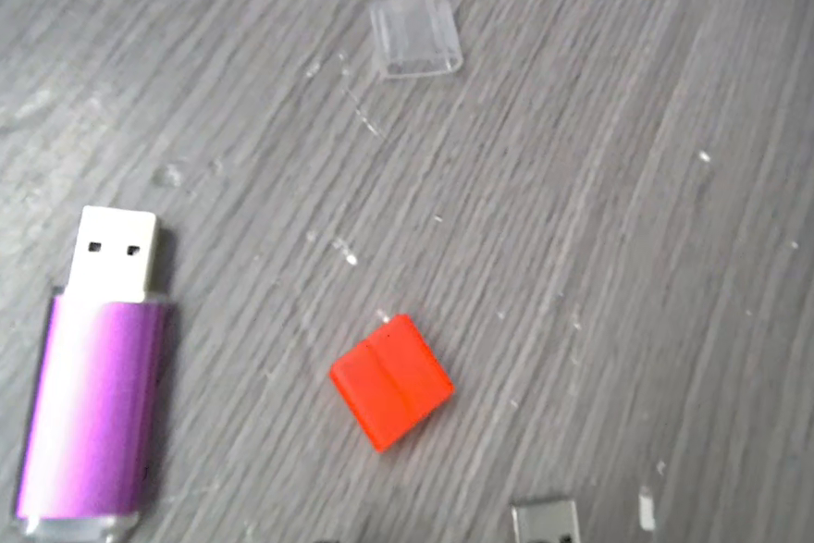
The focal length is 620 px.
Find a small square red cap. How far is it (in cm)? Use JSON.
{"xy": [391, 379], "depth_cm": 10.7}
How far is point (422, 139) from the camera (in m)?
0.128
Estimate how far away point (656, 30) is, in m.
0.148
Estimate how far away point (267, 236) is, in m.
0.116
